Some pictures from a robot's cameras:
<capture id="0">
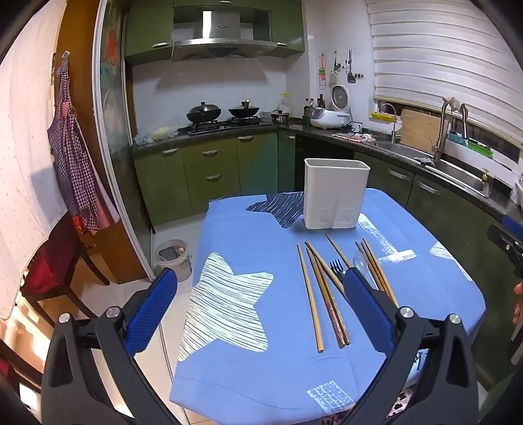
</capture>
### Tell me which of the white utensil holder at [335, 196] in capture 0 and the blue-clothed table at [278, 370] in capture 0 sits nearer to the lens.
blue-clothed table

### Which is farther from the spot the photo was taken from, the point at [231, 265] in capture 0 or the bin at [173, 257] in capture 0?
bin at [173, 257] in capture 0

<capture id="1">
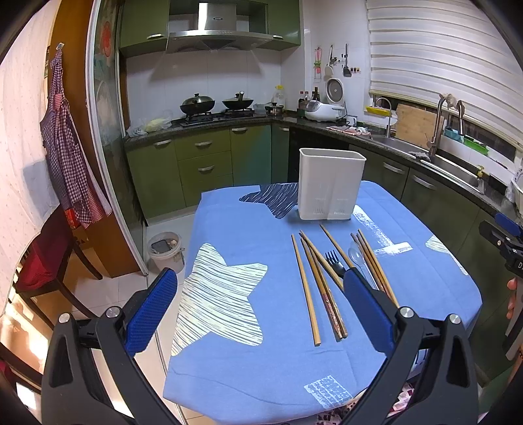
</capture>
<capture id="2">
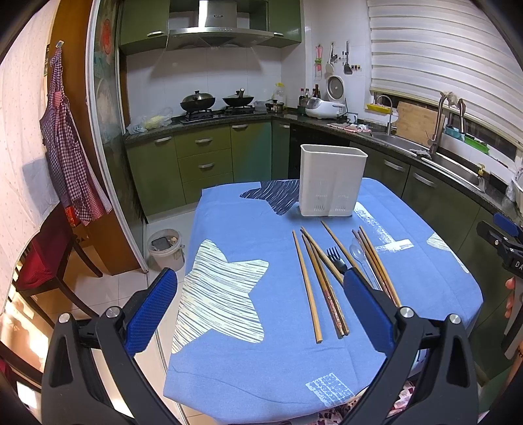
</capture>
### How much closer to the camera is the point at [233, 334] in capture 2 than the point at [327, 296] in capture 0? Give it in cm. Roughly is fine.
7

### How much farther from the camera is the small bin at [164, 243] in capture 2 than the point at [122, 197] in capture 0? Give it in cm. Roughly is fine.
22

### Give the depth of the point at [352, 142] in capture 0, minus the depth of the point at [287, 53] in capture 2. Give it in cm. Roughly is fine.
-72

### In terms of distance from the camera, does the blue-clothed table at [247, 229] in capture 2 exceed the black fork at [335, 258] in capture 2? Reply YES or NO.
YES

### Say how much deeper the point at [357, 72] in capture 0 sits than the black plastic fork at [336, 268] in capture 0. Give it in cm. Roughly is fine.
93

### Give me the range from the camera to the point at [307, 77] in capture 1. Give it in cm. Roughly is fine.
171

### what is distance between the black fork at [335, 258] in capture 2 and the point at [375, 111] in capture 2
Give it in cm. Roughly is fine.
153

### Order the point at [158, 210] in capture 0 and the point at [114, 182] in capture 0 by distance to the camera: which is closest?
point at [114, 182] in capture 0

